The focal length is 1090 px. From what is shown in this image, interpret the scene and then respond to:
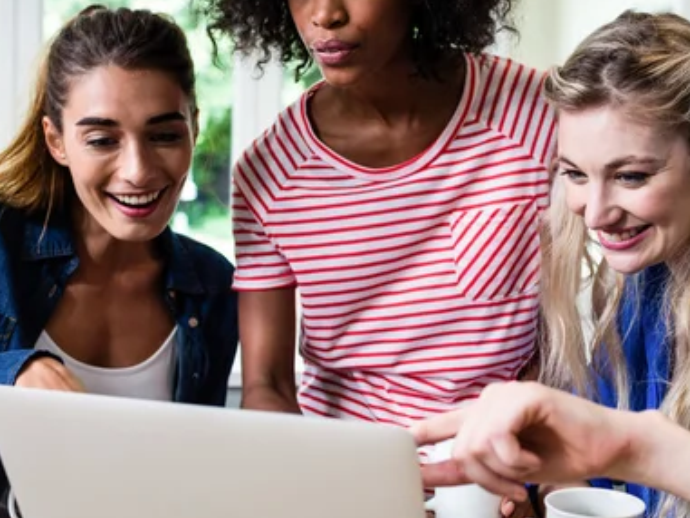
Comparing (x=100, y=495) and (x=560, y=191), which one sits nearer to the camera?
(x=100, y=495)

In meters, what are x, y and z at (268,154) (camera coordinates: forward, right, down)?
(1.52, -0.11, -0.15)

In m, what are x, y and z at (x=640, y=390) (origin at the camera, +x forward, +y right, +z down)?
(1.27, 0.35, 0.15)

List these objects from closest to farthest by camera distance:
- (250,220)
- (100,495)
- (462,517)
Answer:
(100,495)
(462,517)
(250,220)

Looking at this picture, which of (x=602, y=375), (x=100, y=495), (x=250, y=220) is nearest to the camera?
(x=100, y=495)

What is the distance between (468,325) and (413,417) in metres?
0.15

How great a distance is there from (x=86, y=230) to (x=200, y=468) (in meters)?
0.90

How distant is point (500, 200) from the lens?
4.77 feet

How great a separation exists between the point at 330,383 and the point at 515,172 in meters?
0.41

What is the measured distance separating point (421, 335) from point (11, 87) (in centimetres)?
195

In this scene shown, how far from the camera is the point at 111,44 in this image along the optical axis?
149 cm

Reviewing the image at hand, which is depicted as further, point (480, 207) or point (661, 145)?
point (480, 207)

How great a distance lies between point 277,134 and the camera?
153 centimetres

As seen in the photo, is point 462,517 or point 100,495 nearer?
point 100,495

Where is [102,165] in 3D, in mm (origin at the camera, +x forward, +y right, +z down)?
(1461, -324, -125)

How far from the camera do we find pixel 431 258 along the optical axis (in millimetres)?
1478

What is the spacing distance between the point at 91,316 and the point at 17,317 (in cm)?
13

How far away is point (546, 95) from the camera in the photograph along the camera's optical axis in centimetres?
126

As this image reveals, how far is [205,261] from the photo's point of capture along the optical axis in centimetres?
168

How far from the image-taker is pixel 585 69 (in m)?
1.17

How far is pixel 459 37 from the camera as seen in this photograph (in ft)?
4.90

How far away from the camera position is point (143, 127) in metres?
1.47

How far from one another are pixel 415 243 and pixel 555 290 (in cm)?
22
